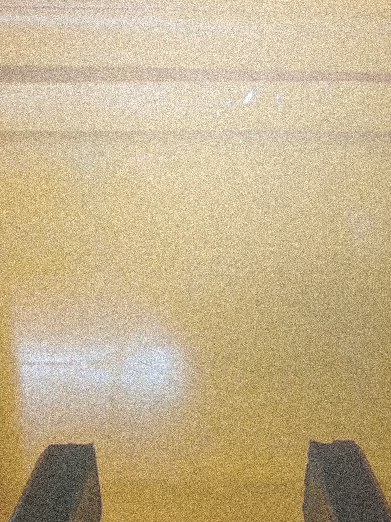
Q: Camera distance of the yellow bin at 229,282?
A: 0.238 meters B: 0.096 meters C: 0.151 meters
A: A
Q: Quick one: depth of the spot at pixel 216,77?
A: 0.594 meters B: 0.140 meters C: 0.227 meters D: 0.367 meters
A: B
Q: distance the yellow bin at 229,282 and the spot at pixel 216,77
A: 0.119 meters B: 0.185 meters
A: A
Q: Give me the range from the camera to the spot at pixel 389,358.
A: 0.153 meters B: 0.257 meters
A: B
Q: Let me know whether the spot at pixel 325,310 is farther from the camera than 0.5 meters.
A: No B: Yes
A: A
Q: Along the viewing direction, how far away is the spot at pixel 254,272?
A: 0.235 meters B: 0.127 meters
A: A
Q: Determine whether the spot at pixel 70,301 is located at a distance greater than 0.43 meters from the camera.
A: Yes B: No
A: B
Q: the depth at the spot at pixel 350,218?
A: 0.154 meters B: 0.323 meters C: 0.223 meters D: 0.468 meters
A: C
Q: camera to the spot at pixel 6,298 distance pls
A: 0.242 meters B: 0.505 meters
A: A
